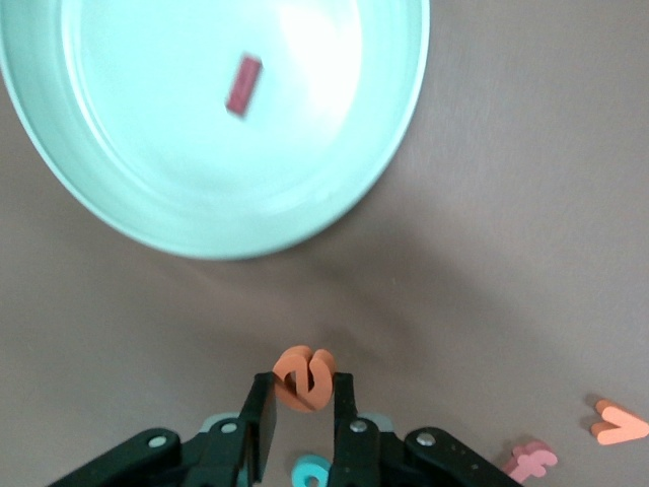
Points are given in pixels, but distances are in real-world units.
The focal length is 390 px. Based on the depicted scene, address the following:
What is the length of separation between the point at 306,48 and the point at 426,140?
0.072 m

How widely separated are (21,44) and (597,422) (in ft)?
1.149

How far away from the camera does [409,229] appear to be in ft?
0.668

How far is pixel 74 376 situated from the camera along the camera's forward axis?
0.249 meters

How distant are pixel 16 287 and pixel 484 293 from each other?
27.6 cm

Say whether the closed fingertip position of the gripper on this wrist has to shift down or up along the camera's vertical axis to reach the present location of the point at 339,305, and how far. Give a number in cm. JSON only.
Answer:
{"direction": "up", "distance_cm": 3.0}

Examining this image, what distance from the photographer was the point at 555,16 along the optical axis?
0.175 metres

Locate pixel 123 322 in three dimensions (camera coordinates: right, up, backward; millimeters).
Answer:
(-124, -45, -236)

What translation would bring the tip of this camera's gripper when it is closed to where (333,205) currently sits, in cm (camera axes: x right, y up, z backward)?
(1.3, 8.2, -1.7)

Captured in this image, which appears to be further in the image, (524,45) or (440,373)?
(440,373)

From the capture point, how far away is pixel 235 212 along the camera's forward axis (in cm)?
20.2

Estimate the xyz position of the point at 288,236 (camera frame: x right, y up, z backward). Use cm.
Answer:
(-1.9, 0.5, -18.6)

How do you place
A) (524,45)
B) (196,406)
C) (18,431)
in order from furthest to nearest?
(18,431) > (196,406) > (524,45)

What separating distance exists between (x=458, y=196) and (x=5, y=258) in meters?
0.267

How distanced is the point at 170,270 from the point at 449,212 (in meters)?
0.157

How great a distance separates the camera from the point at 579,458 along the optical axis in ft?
0.711

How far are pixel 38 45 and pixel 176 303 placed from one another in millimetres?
146

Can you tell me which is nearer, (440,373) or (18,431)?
(440,373)

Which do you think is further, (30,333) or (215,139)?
(30,333)

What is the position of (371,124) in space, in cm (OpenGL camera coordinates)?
(2.0, 5.6, -17.9)

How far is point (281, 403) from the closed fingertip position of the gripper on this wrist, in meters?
0.078

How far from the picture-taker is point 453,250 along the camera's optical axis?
0.203 m

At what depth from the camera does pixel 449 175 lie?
0.641 feet

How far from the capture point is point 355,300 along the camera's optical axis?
0.216 metres

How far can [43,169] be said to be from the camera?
22.2 cm

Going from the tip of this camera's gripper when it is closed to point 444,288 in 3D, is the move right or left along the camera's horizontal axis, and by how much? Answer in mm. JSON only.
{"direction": "right", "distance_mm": 72}

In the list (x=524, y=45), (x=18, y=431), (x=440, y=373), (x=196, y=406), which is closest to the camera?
(x=524, y=45)
